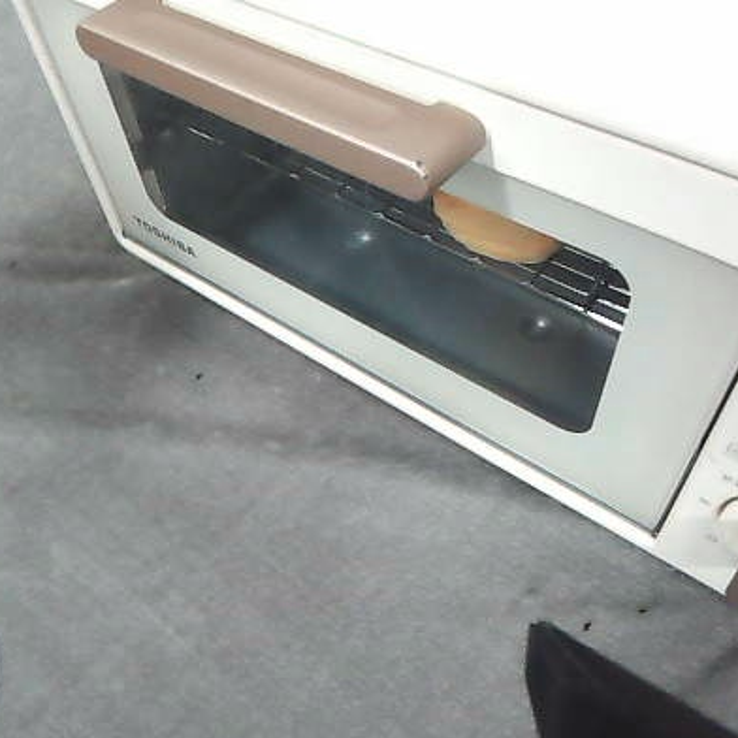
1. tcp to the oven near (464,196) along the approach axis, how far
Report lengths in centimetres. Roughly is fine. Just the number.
15
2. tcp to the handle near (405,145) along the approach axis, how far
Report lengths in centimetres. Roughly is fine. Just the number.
12
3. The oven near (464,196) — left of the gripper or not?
No
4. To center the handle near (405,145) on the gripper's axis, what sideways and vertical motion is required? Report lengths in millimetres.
36 to the right, 66 up
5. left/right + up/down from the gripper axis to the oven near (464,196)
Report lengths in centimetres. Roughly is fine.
6 to the right, 5 up
